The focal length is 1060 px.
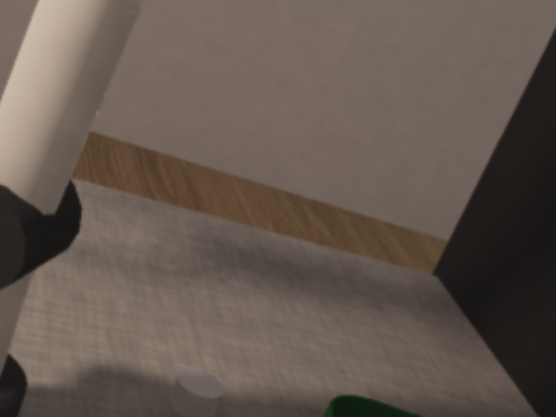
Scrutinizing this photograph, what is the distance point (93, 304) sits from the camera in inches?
35.04

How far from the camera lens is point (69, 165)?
2.019 ft

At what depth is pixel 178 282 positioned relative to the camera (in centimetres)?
99.2

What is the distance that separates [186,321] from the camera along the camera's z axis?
0.927 meters

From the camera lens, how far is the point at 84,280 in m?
0.923

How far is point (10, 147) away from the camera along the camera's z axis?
598 millimetres
